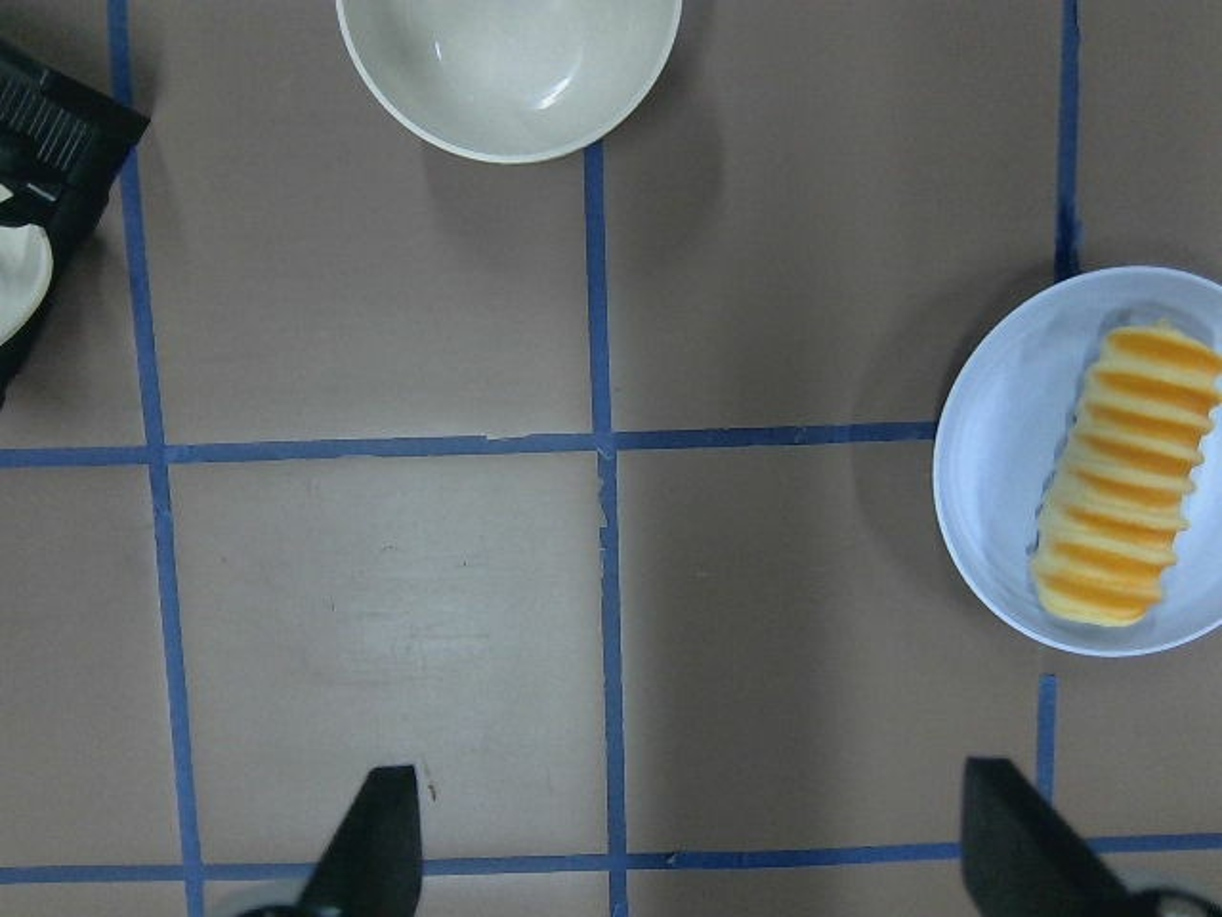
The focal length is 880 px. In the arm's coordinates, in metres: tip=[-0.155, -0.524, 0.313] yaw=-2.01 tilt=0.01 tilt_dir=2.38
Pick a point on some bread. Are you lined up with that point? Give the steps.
Bread: pixel (1114, 520)
Going straight down, the gripper lands at: (641, 500)
Gap right in the picture: about 0.234 m
Gap up in the picture: about -0.004 m
Picture right, in the arm's axes = (cos(yaw), sin(yaw)) = (cos(-2.01), sin(-2.01)) = (-0.425, -0.905)
Picture up, in the arm's axes = (-sin(yaw), cos(yaw)) = (0.905, -0.425)
Move = gap right * picture right + gap up * picture up = 0.234 * (-0.425, -0.905) + (-0.004) * (0.905, -0.425) = (-0.103, -0.210) m
Target = tip + move = (-0.155, -0.524) + (-0.103, -0.210) = (-0.258, -0.734) m
Distance to move = sqrt((-0.103)^2 + (-0.210)^2) = 0.234 m
Lined up (within 0.02 m)? 0.234 >= 0.02, so no
